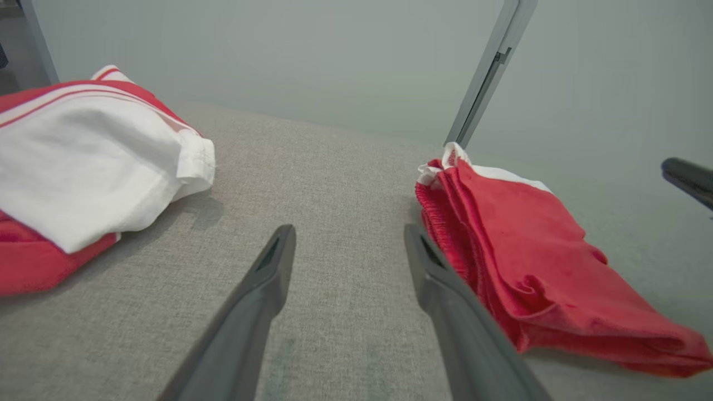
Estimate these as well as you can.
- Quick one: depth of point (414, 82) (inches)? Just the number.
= 25
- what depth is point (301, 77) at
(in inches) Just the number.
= 24
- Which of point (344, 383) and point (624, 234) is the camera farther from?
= point (624, 234)
